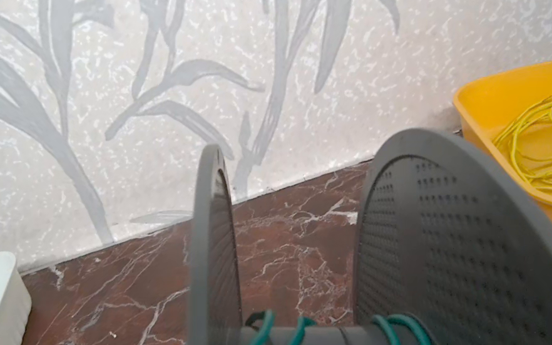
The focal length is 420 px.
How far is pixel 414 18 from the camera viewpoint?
1.813ft

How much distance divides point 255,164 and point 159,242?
0.162m

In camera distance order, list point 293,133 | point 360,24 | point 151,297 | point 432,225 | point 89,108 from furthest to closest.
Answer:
point 293,133 > point 360,24 > point 89,108 > point 151,297 > point 432,225

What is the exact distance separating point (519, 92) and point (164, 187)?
0.437m

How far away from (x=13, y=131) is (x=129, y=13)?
0.210 metres

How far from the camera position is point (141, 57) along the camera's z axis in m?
0.498

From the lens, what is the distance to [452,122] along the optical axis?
61.8 cm

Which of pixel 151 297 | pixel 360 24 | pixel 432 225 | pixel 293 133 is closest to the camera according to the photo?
pixel 432 225

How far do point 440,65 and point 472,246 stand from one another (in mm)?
522

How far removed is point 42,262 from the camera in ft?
1.899

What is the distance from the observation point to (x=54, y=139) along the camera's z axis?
51.3 centimetres

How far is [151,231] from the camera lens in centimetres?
54.7

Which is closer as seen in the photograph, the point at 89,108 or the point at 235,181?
the point at 89,108

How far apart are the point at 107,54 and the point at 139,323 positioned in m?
0.296

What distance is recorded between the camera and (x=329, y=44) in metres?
0.543

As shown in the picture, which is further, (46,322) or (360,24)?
(360,24)

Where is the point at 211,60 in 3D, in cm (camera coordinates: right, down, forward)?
(-8.4, -13.0, 51.9)

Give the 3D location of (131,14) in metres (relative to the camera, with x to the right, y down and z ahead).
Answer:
(-0.173, -0.174, 0.476)

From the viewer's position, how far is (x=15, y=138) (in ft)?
1.645

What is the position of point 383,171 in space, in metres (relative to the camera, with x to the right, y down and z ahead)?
(0.037, 0.000, 0.160)

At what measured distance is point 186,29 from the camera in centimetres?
49.7

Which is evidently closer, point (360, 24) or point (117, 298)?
point (117, 298)

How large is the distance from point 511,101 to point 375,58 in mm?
155
